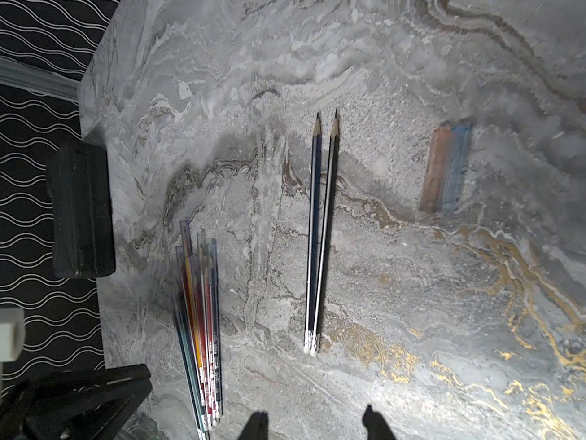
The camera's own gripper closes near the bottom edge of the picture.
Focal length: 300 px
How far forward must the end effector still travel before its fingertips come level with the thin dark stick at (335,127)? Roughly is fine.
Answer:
~19 centimetres
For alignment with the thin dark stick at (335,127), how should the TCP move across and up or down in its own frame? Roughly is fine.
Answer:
Right by 1 centimetre, up by 7 centimetres
